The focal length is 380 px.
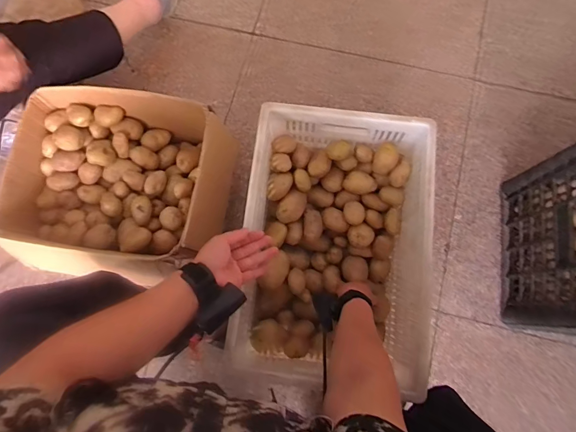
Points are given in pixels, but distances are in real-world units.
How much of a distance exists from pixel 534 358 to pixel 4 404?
1025 mm

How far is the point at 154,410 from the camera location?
0.327m

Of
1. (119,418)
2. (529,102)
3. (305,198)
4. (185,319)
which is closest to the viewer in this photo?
(119,418)

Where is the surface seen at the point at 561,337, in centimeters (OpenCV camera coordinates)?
(67.3, 29.8, 92.8)

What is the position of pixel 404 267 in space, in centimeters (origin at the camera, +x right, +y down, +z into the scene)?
(22.4, 9.8, 72.6)

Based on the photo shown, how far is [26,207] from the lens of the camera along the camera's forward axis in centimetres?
81.4

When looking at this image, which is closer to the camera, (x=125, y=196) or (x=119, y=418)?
(x=119, y=418)

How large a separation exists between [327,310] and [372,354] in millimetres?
169

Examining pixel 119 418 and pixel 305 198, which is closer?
pixel 119 418

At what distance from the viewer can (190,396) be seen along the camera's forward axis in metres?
0.366

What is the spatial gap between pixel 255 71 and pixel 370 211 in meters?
0.516

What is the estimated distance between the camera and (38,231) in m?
0.840

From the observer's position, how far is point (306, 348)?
75.8 cm

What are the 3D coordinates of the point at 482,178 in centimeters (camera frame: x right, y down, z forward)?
(50.2, -9.6, 97.3)

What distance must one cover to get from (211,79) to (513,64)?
2.716 feet

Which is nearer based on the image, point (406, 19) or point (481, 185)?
point (481, 185)

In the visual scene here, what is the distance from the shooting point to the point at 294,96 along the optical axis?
103.7 centimetres

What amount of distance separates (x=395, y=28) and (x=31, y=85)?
0.939m

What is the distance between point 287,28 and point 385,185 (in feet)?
1.882

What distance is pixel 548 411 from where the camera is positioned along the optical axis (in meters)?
0.886

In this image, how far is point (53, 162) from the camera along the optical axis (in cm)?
85.1

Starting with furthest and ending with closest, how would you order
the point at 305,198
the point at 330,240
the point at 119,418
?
the point at 330,240
the point at 305,198
the point at 119,418

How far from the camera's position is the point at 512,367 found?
89.1 centimetres
